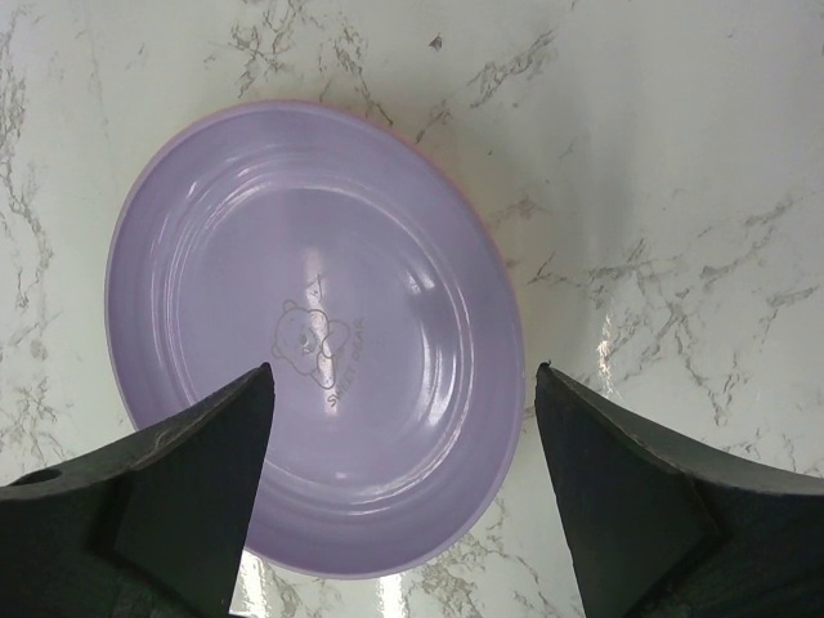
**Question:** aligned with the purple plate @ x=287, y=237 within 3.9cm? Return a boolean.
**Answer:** false

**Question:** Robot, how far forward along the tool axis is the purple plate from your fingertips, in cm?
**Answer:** 10.1cm

